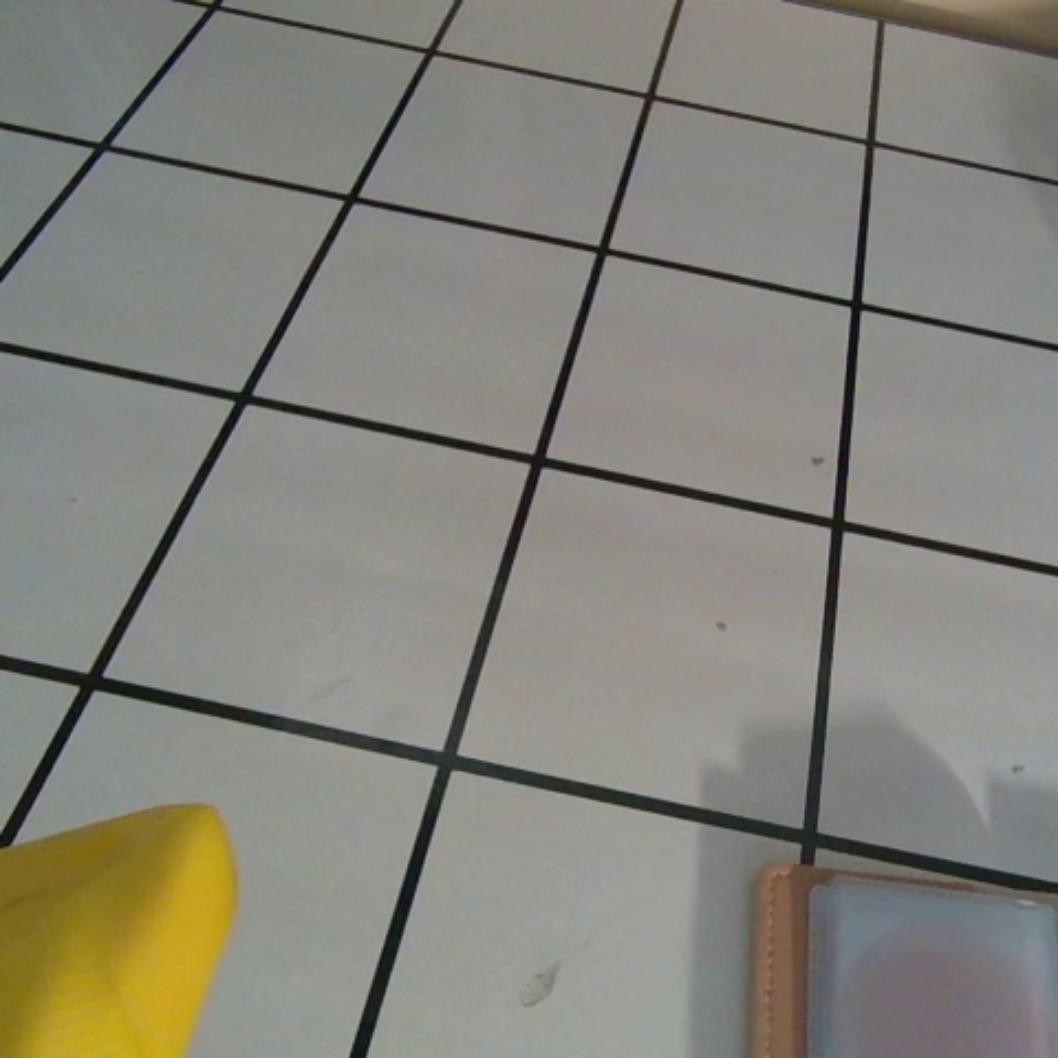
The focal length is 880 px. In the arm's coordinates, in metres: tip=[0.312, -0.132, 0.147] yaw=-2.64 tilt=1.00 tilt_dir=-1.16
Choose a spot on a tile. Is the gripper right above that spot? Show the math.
Tile: at (708, 380)
Going straight down, the gripper lands at: (581, 961)
Offset right in the picture ≈ 0.037 m
Offset up in the picture ≈ 0.186 m
Picture right, in the arm's axes = (cos(yaw), sin(yaw)) = (cos(-2.64), sin(-2.64)) = (-0.877, -0.481)
Picture up, in the arm's axes = (-sin(yaw), cos(yaw)) = (0.481, -0.877)
Move = offset right · picture right + offset up · picture up = 0.037 · (-0.877, -0.481) + 0.186 · (0.481, -0.877) = (0.057, -0.181) m
New position = tip + move = (0.312, -0.132) + (0.057, -0.181) = (0.369, -0.313) m
Distance to move = √(0.057² + (-0.181)²) = 0.190 m
Lined up (within 0.02 m)? 0.190 ≥ 0.02, so no
